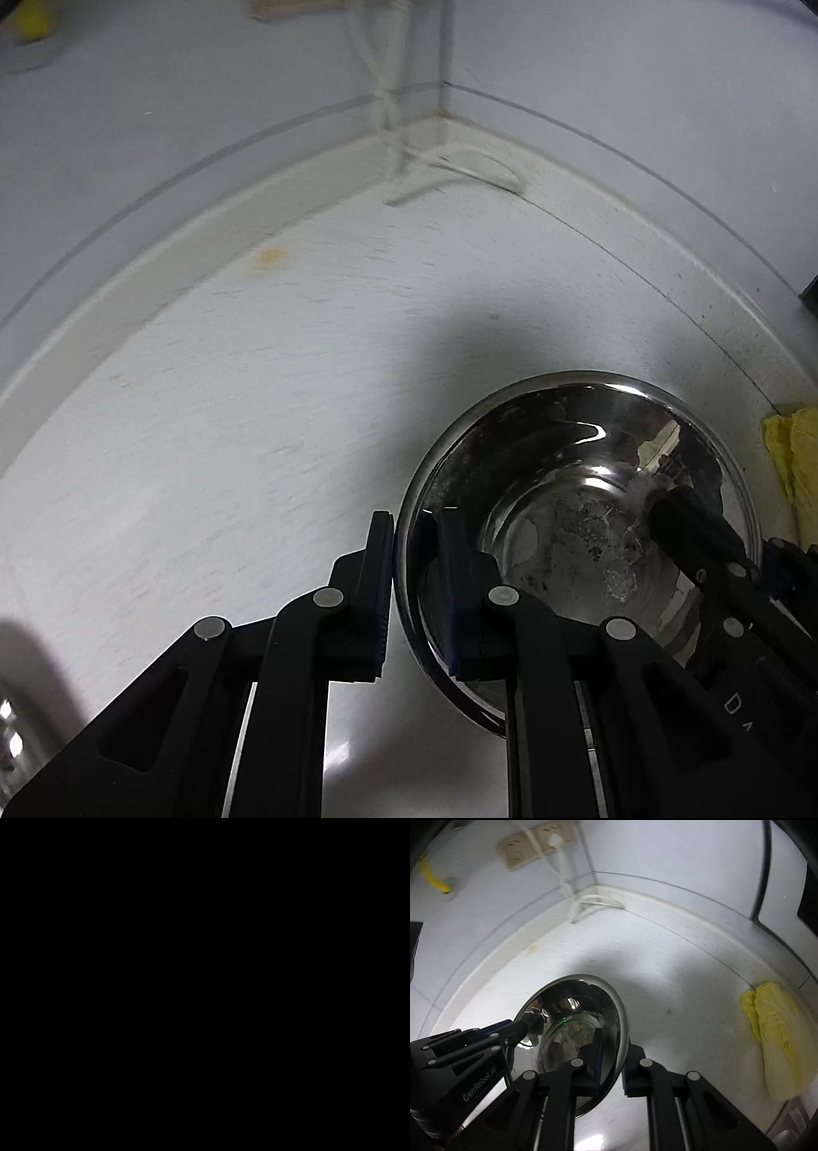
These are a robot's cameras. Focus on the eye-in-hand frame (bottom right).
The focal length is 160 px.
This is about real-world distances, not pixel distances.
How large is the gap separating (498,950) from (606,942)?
272 millimetres

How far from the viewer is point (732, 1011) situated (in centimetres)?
16.6

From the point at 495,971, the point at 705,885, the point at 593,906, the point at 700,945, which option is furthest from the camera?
the point at 593,906

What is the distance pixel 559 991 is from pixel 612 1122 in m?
0.16

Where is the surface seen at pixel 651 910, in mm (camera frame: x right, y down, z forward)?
(82, -165, 273)

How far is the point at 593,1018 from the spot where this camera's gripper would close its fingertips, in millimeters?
28

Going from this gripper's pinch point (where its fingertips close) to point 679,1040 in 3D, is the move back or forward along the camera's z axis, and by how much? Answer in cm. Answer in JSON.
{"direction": "forward", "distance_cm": 3.9}

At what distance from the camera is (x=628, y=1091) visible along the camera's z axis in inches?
2.58

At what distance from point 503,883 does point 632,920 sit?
1.030 feet

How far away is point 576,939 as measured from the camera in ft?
1.02

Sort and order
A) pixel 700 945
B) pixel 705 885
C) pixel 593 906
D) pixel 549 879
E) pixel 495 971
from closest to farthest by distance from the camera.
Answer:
pixel 705 885 < pixel 700 945 < pixel 549 879 < pixel 495 971 < pixel 593 906

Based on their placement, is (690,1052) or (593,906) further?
(593,906)

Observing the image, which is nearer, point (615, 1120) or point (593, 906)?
point (615, 1120)

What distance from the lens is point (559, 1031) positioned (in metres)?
0.15

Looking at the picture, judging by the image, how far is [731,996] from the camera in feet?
0.58

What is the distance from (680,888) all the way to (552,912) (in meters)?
0.30

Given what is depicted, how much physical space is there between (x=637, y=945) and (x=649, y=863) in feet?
0.53

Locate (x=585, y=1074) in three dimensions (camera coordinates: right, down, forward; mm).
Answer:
(-13, 43, 72)

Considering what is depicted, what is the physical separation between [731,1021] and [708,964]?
10.1 cm

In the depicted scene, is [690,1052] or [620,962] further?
[620,962]

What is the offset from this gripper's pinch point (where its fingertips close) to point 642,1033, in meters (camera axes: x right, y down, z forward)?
(0.038, 0.014, 0.054)

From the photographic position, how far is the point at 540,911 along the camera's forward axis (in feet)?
1.06

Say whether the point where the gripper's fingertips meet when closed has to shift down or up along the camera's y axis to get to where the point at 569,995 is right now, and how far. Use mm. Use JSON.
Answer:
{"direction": "up", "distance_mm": 33}

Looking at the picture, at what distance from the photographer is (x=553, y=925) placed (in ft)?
1.18

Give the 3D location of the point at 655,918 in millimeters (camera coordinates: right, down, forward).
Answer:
(90, -148, 282)

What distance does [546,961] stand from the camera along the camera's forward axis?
294mm

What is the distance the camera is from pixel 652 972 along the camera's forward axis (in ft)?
0.75
